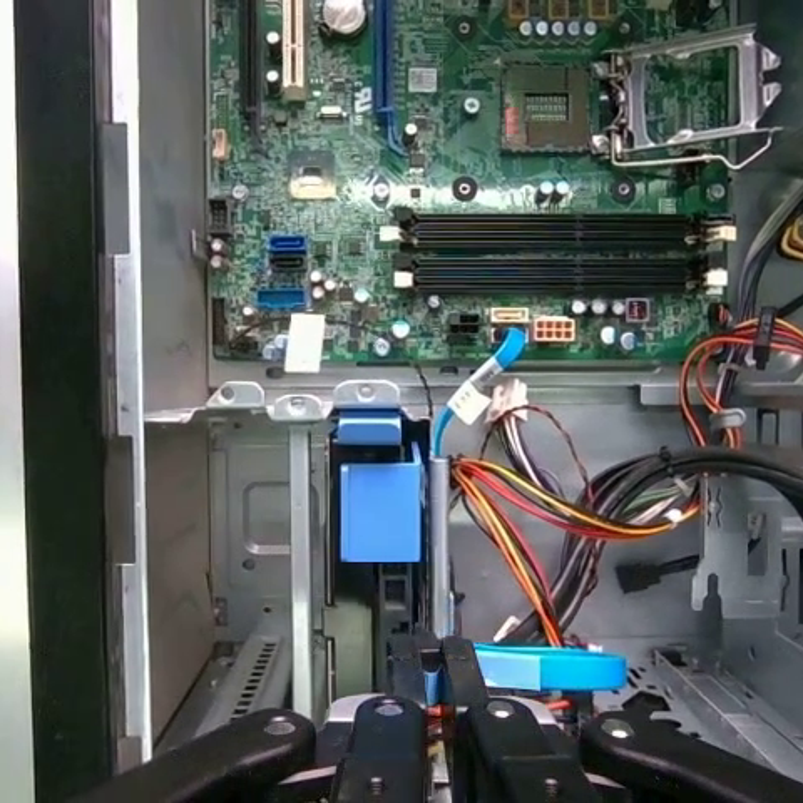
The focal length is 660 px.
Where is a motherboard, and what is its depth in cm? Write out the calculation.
Pixel: (415, 188)
Opposite edges: (208, 183), (728, 183)
Apparent size = 728 - 208 = 520 px
True size ≈ 24.6 cm
Depth = focal length * true size / apparent size = 660 * 24.6 / 520 = 31.2 cm
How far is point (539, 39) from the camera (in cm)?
30.8
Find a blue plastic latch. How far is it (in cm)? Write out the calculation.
Pixel: (509, 668)
Opposite edges: (550, 689), (551, 647)
Apparent size = sqrt((551 - 550)^2 + (689 - 647)^2) = 42 px
True size ≈ 1.2 cm
Depth = focal length * true size / apparent size = 660 * 1.2 / 42 = 18.9 cm
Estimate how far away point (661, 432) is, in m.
0.326
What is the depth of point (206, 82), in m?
0.311
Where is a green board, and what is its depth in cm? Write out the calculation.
Pixel: (449, 67)
Opposite edges: (209, 182), (726, 182)
Apparent size = 726 - 209 = 517 px
True size ≈ 24.4 cm
Depth = focal length * true size / apparent size = 660 * 24.4 / 517 = 31.1 cm
